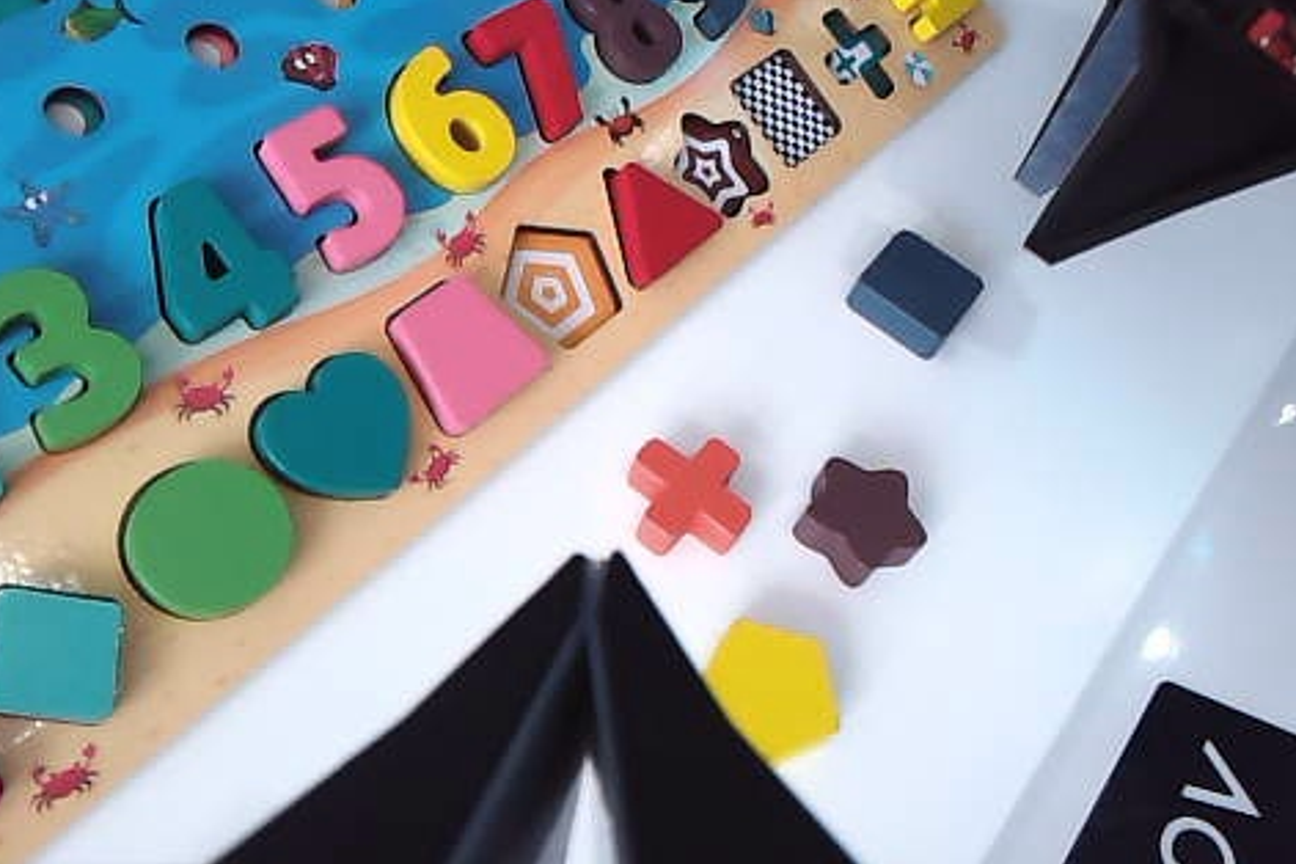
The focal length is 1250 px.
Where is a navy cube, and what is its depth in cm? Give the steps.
Position in the image: (912, 293)
Edge pixels: (871, 261), (956, 322)
Size in pixels = √((956 - 871)² + (322 - 261)²) = 105 px
Real size ≈ 3.3 cm
Depth = focal length · real size / size in pixels = 1250 · 3.3 / 105 = 39.3 cm
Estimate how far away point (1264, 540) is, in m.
0.456
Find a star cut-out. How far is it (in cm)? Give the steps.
Position in the image: (857, 521)
Edge pixels: (818, 476), (906, 559)
Size in pixels = √((906 - 818)² + (559 - 476)²) = 121 px
Real size ≈ 3.5 cm
Depth = focal length · real size / size in pixels = 1250 · 3.5 / 121 = 36.2 cm
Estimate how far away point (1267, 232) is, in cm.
49.3
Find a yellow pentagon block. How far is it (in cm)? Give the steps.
Position in the image: (771, 683)
Edge pixels: (742, 619), (806, 747)
Size in pixels = √((806 - 742)² + (747 - 619)²) = 143 px
Real size ≈ 3.9 cm
Depth = focal length · real size / size in pixels = 1250 · 3.9 / 143 = 34.1 cm
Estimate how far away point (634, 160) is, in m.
0.400
